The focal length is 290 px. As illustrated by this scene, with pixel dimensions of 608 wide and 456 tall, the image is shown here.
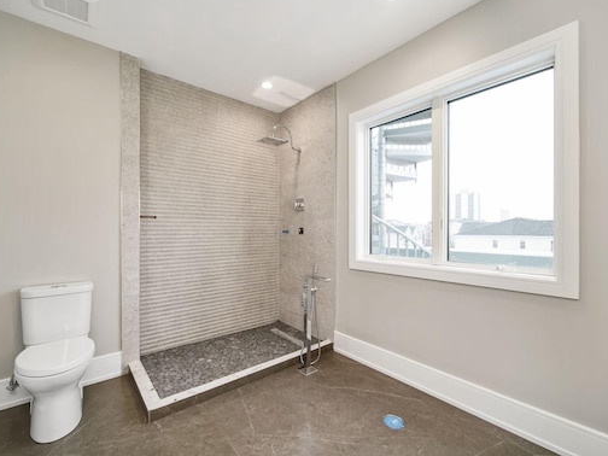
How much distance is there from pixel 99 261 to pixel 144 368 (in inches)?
37.0

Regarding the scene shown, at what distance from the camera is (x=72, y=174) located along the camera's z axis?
2.21 m

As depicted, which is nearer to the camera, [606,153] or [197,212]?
[606,153]

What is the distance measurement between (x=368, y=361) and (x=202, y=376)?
138 cm

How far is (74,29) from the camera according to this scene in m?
2.17

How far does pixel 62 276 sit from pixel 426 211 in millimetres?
2816

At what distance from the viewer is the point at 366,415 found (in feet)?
6.00

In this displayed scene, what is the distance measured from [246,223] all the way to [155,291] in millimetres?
1145

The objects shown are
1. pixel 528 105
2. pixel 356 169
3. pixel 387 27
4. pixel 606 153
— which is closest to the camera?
pixel 606 153

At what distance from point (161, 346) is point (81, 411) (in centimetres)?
88

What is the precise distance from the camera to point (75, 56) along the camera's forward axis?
2.25 metres

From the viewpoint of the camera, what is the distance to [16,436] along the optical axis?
5.55 ft

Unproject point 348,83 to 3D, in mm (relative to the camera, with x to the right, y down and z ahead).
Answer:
(424, -1363, 2714)

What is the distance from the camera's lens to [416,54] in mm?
2174

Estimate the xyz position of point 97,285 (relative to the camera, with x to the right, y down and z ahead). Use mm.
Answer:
(-1637, 457, 2310)

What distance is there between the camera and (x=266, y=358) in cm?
251

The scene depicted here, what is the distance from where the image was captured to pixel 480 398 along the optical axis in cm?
179

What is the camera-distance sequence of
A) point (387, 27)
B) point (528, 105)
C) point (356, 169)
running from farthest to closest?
1. point (356, 169)
2. point (387, 27)
3. point (528, 105)

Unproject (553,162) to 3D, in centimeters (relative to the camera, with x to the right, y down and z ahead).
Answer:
(143, -37, 160)

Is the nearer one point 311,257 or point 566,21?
point 566,21

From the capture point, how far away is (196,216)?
2.97 metres

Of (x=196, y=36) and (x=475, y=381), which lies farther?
(x=196, y=36)

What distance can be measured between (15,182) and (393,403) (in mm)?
3030
